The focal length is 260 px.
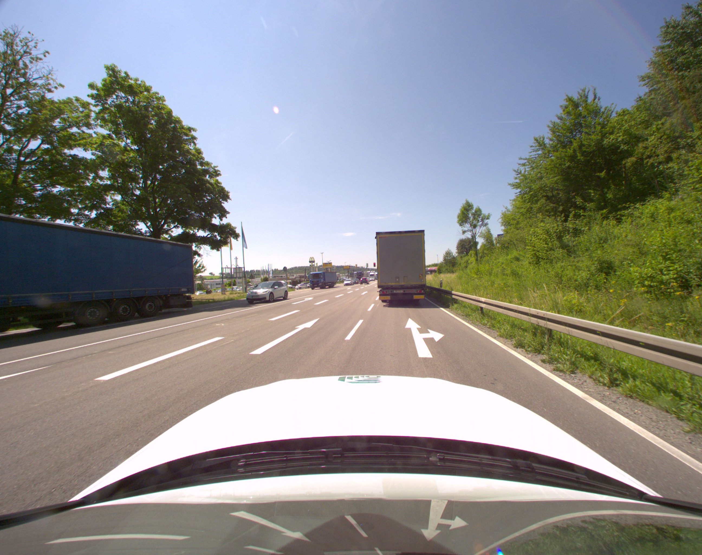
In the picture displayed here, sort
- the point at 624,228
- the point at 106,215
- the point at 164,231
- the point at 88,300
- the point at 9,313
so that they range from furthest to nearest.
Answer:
1. the point at 164,231
2. the point at 106,215
3. the point at 624,228
4. the point at 88,300
5. the point at 9,313

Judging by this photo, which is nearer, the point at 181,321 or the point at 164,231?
the point at 181,321

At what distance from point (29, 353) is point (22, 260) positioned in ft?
16.1

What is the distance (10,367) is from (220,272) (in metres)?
38.0

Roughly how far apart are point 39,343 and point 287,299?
14715 mm

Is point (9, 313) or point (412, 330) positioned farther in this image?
point (9, 313)

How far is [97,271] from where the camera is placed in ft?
36.5

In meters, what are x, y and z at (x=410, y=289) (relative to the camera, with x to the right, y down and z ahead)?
(3.31, 0.80, 16.06)

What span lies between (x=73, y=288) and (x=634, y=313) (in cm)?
1836

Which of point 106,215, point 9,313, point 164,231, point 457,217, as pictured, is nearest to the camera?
point 9,313

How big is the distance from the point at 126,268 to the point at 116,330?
4419 mm

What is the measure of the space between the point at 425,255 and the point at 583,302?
6.42m

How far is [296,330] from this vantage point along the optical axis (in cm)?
797

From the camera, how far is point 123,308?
12.1 metres

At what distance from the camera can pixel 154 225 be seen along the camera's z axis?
2187cm

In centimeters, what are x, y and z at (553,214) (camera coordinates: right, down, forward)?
(2061, -635, 2733)

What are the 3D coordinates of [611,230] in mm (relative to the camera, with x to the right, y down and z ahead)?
(15501, -2731, 15895)

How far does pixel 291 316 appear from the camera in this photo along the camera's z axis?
437 inches

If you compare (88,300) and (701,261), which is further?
(88,300)

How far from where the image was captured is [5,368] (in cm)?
522

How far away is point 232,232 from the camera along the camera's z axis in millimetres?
25793

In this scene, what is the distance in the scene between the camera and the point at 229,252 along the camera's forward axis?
43837 mm

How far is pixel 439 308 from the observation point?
12481 millimetres
